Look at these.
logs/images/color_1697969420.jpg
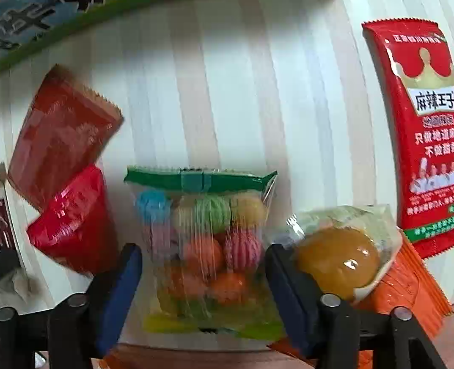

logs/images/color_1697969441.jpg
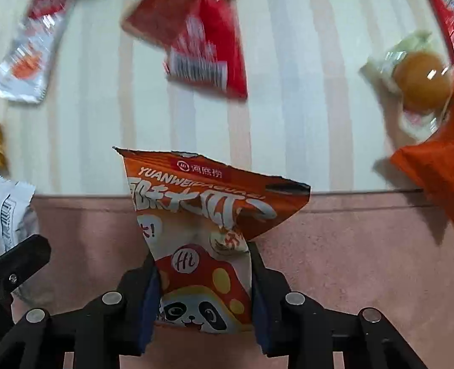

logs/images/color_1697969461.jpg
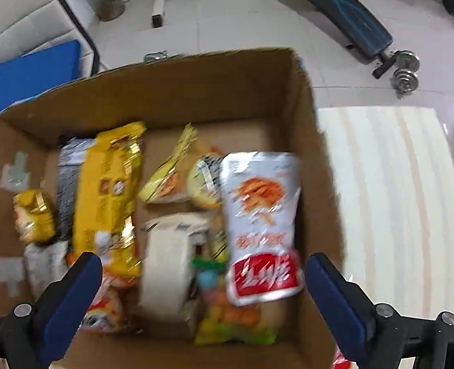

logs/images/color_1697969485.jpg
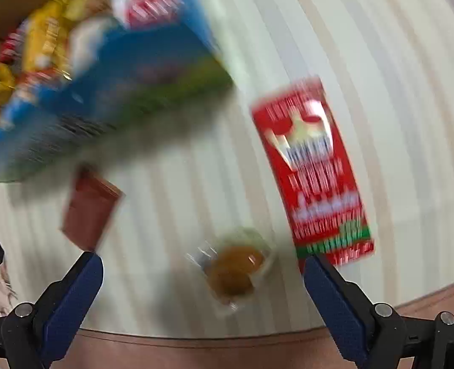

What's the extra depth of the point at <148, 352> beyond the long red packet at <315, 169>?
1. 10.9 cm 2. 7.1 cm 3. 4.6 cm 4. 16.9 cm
3.
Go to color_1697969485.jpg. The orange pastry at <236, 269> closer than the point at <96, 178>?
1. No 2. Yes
2.
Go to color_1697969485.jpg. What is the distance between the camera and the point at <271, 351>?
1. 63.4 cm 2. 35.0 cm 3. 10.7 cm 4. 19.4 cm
4.
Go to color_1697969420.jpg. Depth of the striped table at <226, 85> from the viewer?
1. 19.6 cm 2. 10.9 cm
2.
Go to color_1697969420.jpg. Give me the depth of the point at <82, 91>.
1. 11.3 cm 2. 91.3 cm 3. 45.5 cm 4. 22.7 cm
1.
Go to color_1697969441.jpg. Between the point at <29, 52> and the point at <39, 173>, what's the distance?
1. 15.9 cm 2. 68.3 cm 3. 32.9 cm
1.
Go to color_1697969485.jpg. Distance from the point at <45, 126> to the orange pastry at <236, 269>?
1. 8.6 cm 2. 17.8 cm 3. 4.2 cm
2.
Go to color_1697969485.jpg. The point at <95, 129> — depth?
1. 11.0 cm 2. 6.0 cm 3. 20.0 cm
3.
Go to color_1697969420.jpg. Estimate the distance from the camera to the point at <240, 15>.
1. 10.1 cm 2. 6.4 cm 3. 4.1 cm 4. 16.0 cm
1.
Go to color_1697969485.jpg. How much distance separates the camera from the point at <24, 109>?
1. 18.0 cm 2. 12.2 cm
2.
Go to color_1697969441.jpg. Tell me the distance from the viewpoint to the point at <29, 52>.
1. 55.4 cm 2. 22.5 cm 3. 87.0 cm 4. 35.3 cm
2.
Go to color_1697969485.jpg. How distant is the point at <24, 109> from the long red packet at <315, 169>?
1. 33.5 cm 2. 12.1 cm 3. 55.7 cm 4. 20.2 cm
4.
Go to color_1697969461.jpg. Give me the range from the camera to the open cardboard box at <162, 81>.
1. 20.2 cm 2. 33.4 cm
1.
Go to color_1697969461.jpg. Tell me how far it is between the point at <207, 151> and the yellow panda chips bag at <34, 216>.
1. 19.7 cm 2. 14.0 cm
1.
